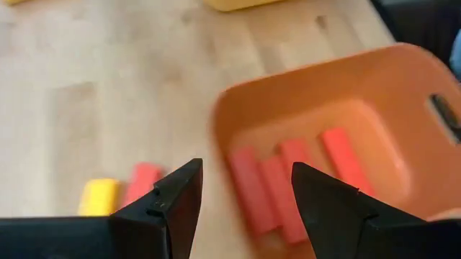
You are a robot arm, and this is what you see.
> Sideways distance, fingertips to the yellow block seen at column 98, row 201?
4.8 inches left
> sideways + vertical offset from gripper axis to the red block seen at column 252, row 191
0.3 inches right; 2.5 inches down
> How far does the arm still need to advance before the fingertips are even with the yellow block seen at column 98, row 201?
2.6 inches
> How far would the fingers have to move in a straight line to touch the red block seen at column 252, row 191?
4.0 inches
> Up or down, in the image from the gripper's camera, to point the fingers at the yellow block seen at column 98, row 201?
down
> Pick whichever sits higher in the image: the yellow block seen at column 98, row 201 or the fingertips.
the fingertips
